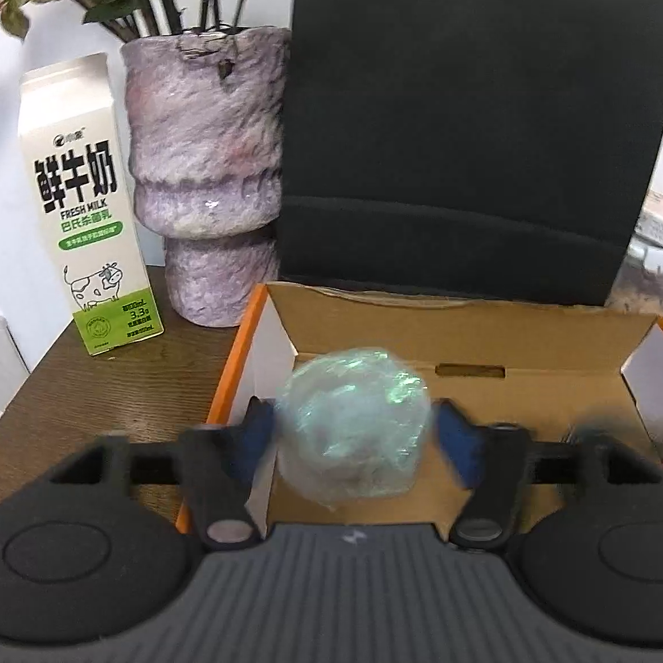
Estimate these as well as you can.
the iridescent plastic bag at column 352, row 412 is the destination; in depth from the camera, the milk carton at column 68, row 129 goes closer
If the robot picked up the iridescent plastic bag at column 352, row 412, it would carry it to the milk carton at column 68, row 129 by moving it to the left in the frame.
The iridescent plastic bag at column 352, row 412 is the target; the vertical direction the milk carton at column 68, row 129 needs to travel in the image is down.
